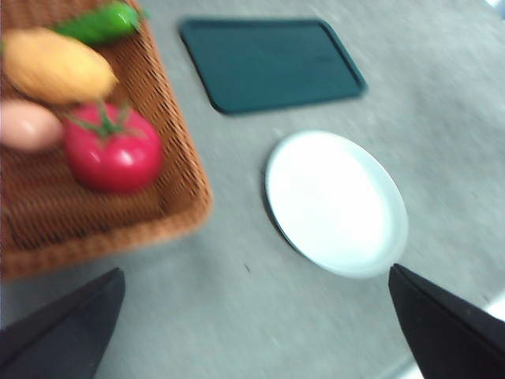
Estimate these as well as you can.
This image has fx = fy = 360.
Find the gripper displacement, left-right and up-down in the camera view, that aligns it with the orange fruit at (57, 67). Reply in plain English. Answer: 18.4 cm to the left and 6.1 cm up.
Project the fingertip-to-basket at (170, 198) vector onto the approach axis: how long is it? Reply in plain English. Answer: That'd be 22.5 cm.
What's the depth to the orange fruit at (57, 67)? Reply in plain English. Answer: Around 32.8 cm.
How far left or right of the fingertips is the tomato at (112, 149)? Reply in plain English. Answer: It comes to 12.1 cm to the left.
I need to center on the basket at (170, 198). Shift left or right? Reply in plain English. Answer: Easy: left.
